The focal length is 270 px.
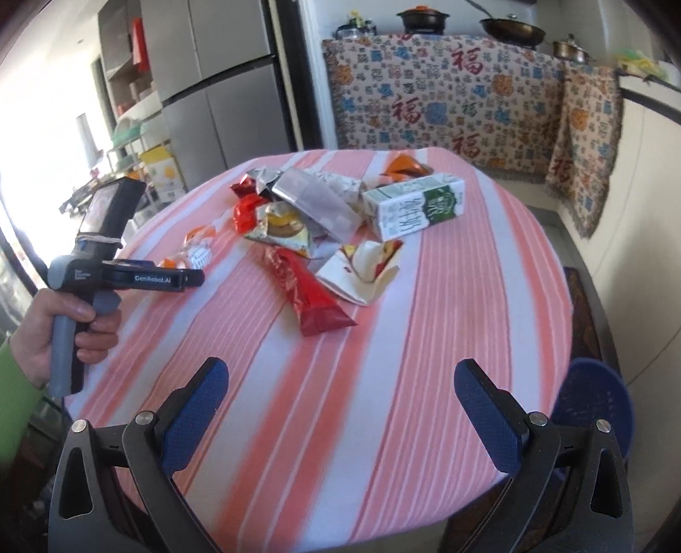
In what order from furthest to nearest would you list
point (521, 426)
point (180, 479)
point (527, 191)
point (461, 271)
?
1. point (527, 191)
2. point (461, 271)
3. point (180, 479)
4. point (521, 426)

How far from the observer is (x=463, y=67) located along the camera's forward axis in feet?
2.218

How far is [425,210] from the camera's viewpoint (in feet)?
0.912

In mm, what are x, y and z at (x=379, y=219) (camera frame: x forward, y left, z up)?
(267, -40, 58)

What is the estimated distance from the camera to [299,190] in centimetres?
25.2

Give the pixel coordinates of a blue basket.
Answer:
(596,414)

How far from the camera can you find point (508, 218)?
28.1 centimetres

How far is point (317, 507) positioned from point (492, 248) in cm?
26.9

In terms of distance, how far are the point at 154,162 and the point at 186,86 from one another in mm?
714

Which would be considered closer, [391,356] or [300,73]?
[391,356]

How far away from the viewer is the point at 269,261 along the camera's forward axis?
25.9cm

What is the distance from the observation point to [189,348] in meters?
0.205

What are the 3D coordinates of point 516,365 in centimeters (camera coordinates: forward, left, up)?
(15.6, -12.7, -6.3)

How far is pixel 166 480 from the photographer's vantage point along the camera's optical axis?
0.040 meters

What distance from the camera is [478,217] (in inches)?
11.36

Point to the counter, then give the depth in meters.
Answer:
(438, 103), 0.815 meters

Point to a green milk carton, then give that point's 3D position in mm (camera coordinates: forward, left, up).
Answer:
(414, 206), at (271, -78, 74)

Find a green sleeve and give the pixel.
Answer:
(12, 404)

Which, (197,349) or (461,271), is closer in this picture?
(197,349)

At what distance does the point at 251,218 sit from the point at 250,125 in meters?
1.029

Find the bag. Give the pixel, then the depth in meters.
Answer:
(197,250), 0.263 meters

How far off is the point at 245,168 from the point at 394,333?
51.1 centimetres
